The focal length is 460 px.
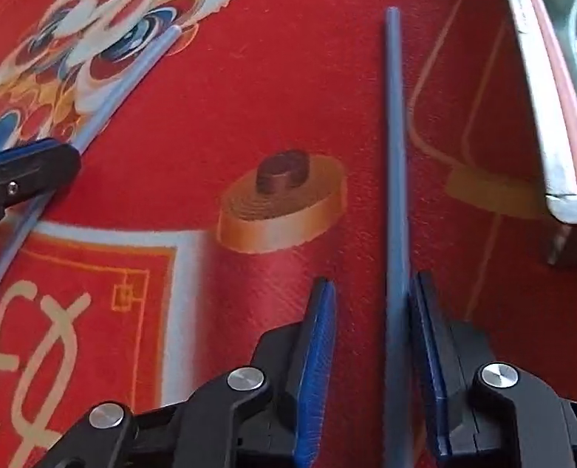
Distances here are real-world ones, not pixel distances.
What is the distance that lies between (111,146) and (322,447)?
16.0 cm

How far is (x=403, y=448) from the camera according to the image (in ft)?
0.35

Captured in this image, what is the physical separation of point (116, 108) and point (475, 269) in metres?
0.18

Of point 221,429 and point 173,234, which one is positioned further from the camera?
point 173,234

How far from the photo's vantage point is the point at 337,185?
6.11 inches

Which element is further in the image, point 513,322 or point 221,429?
point 513,322

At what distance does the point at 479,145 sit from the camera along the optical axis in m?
0.15

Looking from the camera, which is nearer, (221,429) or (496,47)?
(221,429)

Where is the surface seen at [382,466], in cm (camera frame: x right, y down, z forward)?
(2.2, 6.2, 10.8)

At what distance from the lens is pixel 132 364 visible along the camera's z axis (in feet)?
0.47

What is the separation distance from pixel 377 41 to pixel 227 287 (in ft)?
0.41

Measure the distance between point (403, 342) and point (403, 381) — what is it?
1.1 centimetres

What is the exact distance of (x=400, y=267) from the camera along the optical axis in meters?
0.13

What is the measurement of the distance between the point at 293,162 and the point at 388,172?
0.117 ft

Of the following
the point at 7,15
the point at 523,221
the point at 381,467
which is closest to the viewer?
the point at 381,467

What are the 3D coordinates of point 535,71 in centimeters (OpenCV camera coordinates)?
(6.6, -4.3, 10.5)

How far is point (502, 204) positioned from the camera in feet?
0.44

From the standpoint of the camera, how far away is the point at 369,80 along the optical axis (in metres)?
0.18

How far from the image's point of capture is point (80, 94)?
9.23 inches

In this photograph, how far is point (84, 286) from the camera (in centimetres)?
16.6

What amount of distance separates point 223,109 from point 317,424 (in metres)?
0.14

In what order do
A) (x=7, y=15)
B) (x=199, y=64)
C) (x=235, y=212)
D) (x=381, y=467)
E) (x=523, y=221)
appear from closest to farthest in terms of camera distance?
(x=381, y=467) < (x=523, y=221) < (x=235, y=212) < (x=199, y=64) < (x=7, y=15)

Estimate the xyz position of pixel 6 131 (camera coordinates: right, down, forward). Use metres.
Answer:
(-0.183, -0.058, 0.246)
